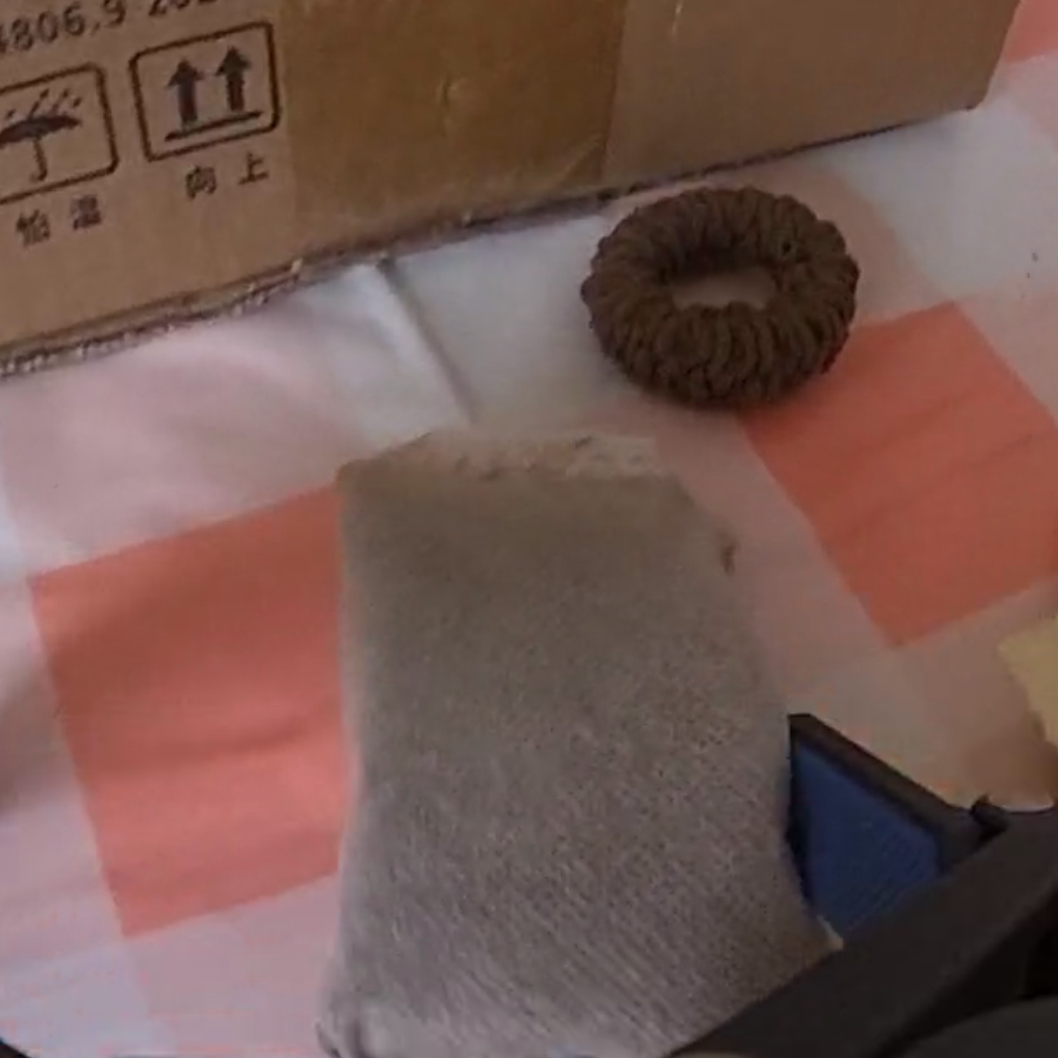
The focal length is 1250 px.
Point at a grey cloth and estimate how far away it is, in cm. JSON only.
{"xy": [563, 872], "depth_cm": 12.0}
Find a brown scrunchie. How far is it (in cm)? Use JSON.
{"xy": [692, 355], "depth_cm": 18.4}
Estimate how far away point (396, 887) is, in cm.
12.5
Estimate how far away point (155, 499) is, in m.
0.18
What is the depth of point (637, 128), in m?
0.20
